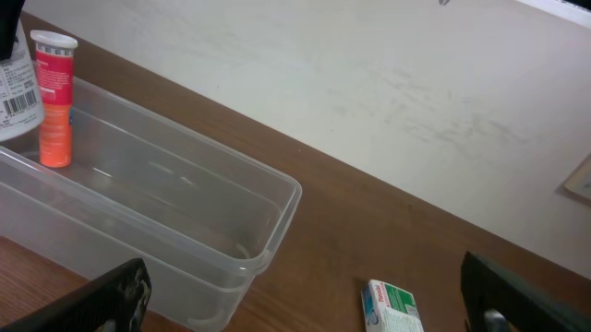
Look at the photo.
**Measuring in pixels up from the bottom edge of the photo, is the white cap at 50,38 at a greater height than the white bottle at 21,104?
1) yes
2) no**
1

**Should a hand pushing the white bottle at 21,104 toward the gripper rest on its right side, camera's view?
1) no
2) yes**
1

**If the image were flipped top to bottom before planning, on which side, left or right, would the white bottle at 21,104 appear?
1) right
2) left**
2

